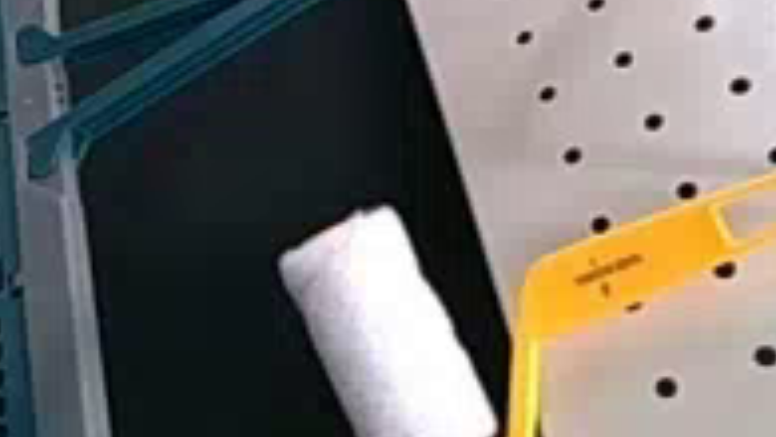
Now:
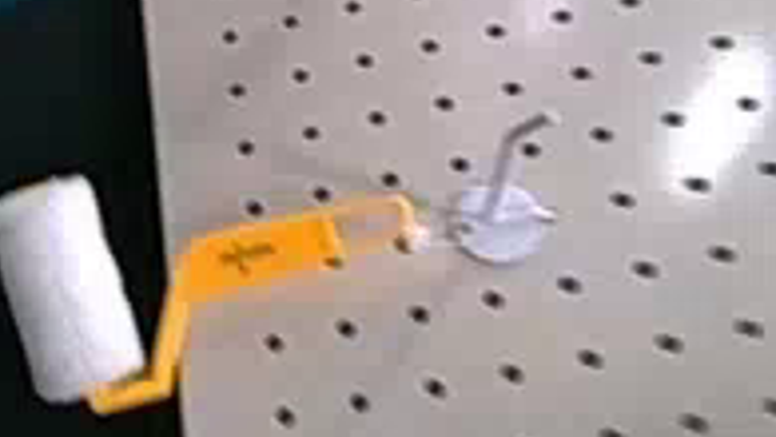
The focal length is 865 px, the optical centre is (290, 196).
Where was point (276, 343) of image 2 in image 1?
[669, 387]
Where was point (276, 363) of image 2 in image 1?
[675, 413]
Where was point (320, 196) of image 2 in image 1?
[684, 193]
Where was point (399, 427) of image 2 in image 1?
out of view
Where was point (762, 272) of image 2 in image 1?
out of view
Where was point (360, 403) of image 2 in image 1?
out of view
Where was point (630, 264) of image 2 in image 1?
out of view
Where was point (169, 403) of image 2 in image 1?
out of view
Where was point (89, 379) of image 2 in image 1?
out of view
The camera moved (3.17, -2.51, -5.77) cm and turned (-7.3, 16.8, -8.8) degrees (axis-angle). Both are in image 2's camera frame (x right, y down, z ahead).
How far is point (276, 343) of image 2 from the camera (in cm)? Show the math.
Same point in image 1: (669, 387)
Lens distortion: small
With the camera's turn undone = (669, 387) rotated by (7.3, -16.8, 8.8) degrees = (368, 296)
Parallax in x = 368 − 276 = 92 px
Pixels from centre = 368 − 290 = 78 px
Depth = (focal length × move right − pixels from centre × move ahead) / parallax = (865 × 3.17 − 78 × (-5.77)) / 92 = (2742.05 − (-450.06)) / 92 = 3192.11 / 92 = 34.7 cm
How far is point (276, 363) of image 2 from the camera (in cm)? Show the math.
Same point in image 1: (675, 413)
Lens distortion: small
With the camera's turn undone = (675, 413) rotated by (7.3, -16.8, 8.8) degrees = (369, 319)
Parallax in x = 369 − 276 = 93 px
Pixels from centre = 369 − 290 = 79 px
Depth = (focal length × move right − pixels from centre × move ahead) / parallax = (865 × 3.17 − 79 × (-5.77)) / 93 = (2742.05 − (-455.83)) / 93 = 3197.88 / 93 = 34.4 cm
